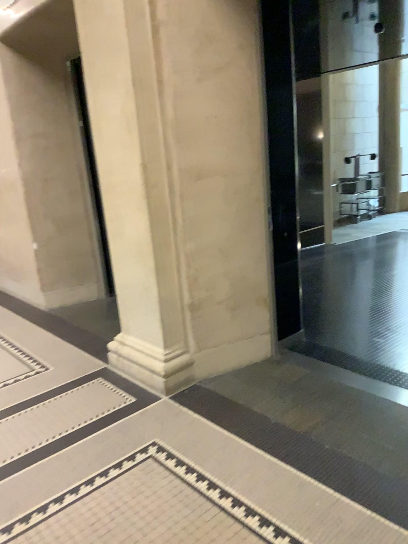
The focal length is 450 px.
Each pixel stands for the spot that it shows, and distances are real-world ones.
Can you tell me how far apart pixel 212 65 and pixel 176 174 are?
2.25 feet

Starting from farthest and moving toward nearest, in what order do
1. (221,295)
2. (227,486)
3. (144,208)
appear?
(221,295), (144,208), (227,486)

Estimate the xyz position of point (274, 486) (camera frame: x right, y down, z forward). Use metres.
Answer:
(0.32, 1.01, 2.07)

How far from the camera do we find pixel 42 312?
482 cm

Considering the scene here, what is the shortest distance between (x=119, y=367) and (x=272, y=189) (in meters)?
1.71

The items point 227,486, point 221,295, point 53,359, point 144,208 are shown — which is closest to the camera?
point 227,486

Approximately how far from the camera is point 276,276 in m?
3.28

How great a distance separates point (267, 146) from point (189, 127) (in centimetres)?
58

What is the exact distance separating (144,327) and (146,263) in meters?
0.49

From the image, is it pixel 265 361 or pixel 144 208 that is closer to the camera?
pixel 144 208

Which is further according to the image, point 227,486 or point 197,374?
point 197,374

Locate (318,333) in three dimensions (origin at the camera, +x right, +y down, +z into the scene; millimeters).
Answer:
(937, 547, 3678)

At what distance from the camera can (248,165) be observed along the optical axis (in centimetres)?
299

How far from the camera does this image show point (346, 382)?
9.54ft

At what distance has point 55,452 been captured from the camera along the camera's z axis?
2457 millimetres

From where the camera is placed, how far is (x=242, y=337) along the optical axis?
324cm

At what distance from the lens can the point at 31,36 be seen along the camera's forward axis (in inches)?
162

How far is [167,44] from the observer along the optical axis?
2635mm

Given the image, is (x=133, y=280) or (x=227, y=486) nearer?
(x=227, y=486)

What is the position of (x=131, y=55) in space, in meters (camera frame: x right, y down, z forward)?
(-0.41, -1.21, 2.61)

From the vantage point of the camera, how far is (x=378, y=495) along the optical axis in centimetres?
197

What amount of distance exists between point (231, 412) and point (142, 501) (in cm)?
80

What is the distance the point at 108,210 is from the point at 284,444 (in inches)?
76.1
